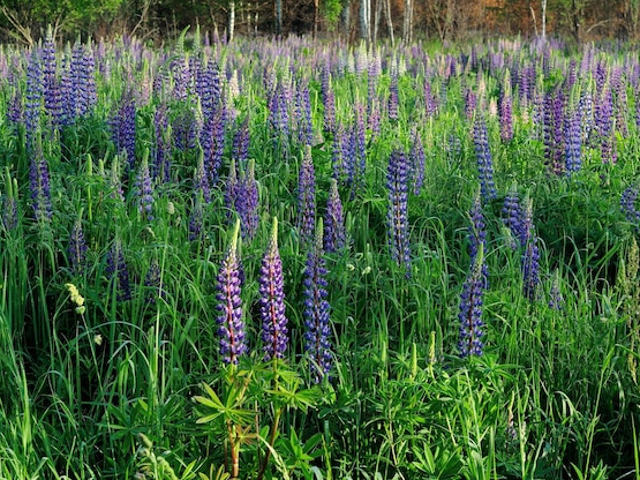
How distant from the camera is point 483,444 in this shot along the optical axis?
2.77m

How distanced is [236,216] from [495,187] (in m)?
1.86

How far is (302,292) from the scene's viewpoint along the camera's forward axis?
3433mm

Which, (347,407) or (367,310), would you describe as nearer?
(347,407)

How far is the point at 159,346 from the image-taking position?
3.18m

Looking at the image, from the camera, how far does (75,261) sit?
11.5 feet

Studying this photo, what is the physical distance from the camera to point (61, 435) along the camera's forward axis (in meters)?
2.74

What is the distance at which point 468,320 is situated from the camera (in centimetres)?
296

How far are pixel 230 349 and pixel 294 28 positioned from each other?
27.3 meters

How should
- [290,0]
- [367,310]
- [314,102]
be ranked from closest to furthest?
1. [367,310]
2. [314,102]
3. [290,0]

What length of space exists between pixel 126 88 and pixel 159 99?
592mm

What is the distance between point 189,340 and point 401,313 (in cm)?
84

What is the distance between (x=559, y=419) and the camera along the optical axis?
3.01 metres

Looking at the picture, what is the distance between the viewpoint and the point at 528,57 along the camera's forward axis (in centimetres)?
1215

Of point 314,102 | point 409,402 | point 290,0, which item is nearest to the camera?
point 409,402

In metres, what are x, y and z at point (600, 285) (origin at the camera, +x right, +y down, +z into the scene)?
(1.39, 0.23, 4.17)

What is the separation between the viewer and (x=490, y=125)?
6.31 m

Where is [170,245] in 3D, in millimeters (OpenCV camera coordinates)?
(-645, 22, 3639)

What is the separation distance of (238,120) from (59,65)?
94.0 inches

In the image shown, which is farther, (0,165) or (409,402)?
(0,165)

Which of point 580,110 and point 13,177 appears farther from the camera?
point 580,110

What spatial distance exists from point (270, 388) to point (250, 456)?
0.86 feet

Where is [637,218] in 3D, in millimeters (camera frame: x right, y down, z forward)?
(1641, -110, 4348)
